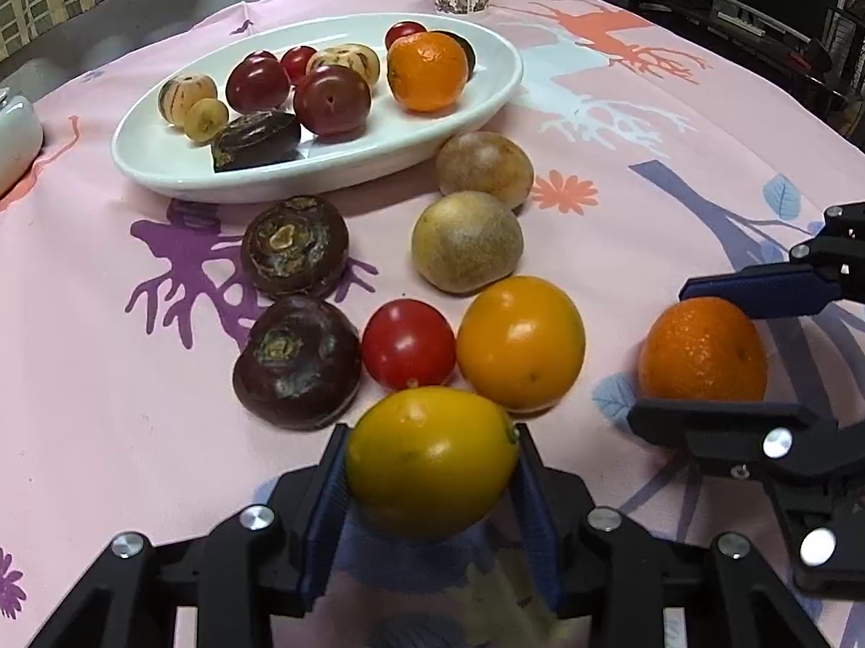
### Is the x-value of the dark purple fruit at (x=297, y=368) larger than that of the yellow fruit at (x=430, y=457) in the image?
no

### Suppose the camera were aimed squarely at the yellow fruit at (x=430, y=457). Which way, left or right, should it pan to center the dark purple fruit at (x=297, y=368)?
left

